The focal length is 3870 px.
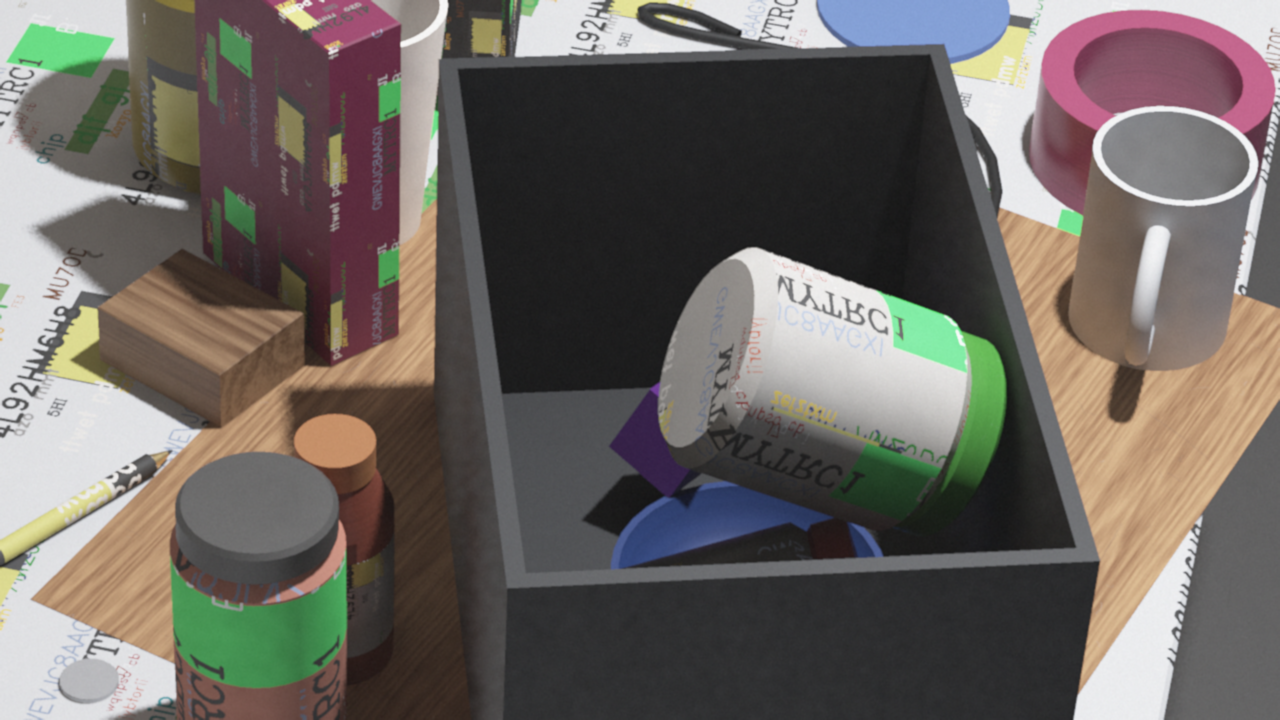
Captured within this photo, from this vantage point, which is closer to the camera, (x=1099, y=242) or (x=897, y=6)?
(x=1099, y=242)

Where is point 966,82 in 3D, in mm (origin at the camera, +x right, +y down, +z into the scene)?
(152, -129, 1801)

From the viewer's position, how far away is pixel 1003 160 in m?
1.755

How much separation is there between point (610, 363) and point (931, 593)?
333mm

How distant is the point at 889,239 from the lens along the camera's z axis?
5.183ft

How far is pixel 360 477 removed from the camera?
1.423 m

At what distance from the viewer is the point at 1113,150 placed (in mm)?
1640

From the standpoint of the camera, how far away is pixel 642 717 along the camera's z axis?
1.323 meters

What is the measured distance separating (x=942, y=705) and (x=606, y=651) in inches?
4.84

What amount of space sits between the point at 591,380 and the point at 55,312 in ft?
0.761

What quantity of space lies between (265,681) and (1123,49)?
1.885ft

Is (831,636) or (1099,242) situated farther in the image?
(1099,242)

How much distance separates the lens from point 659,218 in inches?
61.37

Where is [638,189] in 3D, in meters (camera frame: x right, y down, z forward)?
(-0.001, -0.068, 1.548)

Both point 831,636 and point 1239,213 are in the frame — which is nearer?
point 831,636

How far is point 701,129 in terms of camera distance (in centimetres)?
153.2

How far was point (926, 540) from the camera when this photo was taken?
155.2 cm
